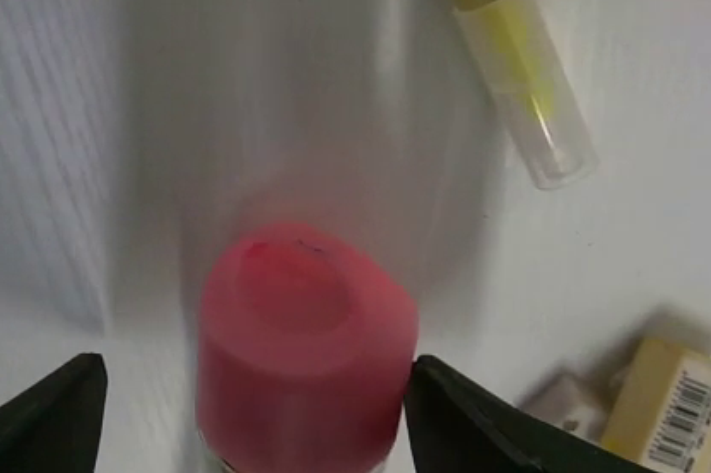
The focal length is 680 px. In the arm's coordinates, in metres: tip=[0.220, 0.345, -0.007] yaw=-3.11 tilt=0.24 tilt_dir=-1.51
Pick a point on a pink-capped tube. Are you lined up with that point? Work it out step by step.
Pink-capped tube: pixel (303, 342)
Going straight down, the gripper lands at: (252, 363)
Gap right in the picture ≈ 0.009 m
Gap up in the picture ≈ 0.025 m
Picture right, in the arm's axes = (cos(yaw), sin(yaw)) = (cos(-3.11), sin(-3.11)) = (-1.000, -0.032)
Picture up, in the arm's axes = (-sin(yaw), cos(yaw)) = (0.032, -1.000)
Move = gap right × picture right + gap up × picture up = 0.009 × (-1.000, -0.032) + 0.025 × (0.032, -1.000) = (-0.008, -0.025) m
New position = tip + move = (0.220, 0.345) + (-0.008, -0.025) = (0.212, 0.320) m
Length of the move = √((-0.008)² + (-0.025)²) = 0.026 m
Lined up (within 0.02 m)? 0.026 ≥ 0.02, so no
